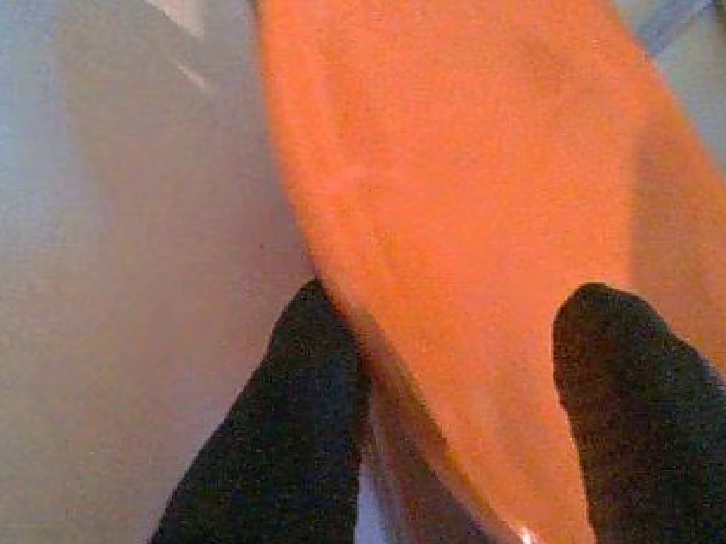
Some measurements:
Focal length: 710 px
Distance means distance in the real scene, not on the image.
Input: Tell me the distance between the spot at [600, 123] and the spot at [586, 113].
Output: around 0.8 centimetres
Input: Out of the spot at [567, 123] and the spot at [37, 260], which is closer in?
Output: the spot at [37, 260]
Input: If I'm looking through this camera, how far away is the spot at [600, 123]?
Output: around 22.6 centimetres
Input: How far does the spot at [693, 264] lie from the point of view of this shot?
Output: around 22.8 centimetres
Input: What distance is the spot at [300, 515] from the camera at?
Output: around 6.2 centimetres
Input: Along the viewing direction, how far away is the spot at [586, 113]?
Output: around 22.2 centimetres
Input: Estimate the camera's range to the spot at [64, 531].
Output: around 10.9 centimetres
